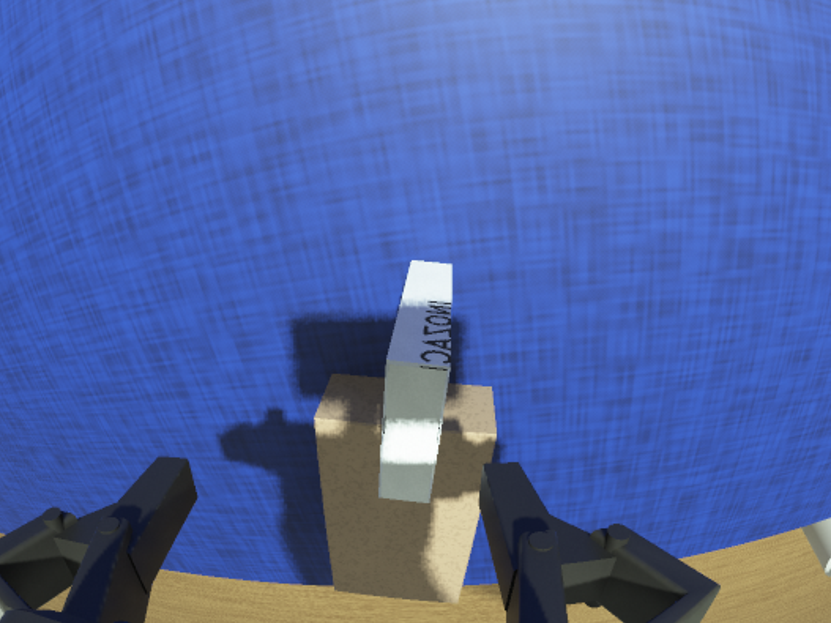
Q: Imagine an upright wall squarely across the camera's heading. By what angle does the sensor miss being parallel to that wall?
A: approximately 65°
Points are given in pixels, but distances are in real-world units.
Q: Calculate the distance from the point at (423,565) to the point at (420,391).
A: approximately 0.156 m
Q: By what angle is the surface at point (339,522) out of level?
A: approximately 0°
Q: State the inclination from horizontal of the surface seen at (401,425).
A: approximately 0°
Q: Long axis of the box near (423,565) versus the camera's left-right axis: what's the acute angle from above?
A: approximately 87°
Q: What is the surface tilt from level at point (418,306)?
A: approximately 90°
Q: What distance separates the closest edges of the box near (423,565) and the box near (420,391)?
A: approximately 0.006 m
